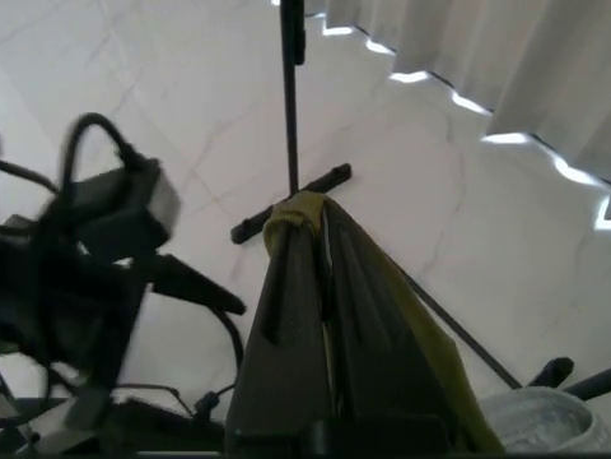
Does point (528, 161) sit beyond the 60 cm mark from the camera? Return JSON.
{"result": true}
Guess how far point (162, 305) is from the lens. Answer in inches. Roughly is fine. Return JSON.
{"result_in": 39}
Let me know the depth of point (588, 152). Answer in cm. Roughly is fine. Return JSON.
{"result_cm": 116}
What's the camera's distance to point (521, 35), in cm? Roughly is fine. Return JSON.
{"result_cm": 115}
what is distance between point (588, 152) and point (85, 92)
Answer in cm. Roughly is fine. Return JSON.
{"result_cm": 166}
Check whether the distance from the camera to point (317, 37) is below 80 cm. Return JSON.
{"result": false}
